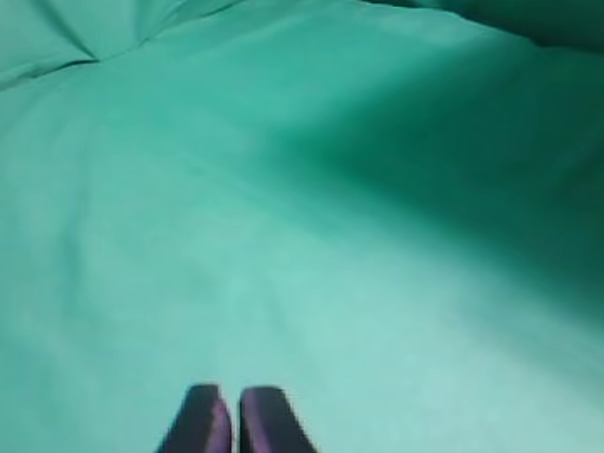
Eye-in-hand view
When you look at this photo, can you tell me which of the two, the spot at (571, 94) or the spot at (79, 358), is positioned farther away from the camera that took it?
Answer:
The spot at (571, 94).
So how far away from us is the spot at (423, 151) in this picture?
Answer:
0.65 metres.
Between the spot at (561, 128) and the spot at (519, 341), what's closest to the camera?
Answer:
The spot at (519, 341).
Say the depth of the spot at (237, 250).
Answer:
0.56 metres.
